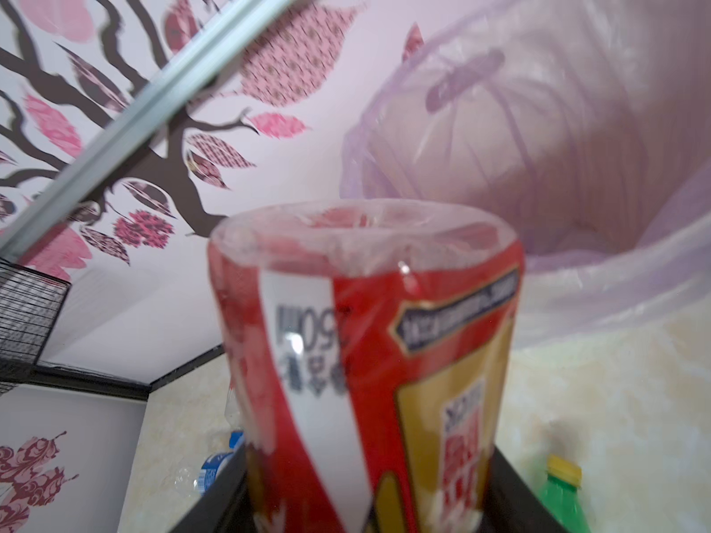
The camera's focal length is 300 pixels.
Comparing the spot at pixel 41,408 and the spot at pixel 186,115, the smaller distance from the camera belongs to the spot at pixel 186,115.
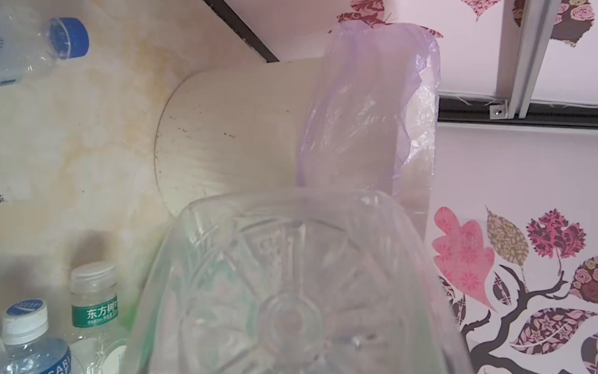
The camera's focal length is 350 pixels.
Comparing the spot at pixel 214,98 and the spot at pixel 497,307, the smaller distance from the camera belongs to the spot at pixel 214,98.
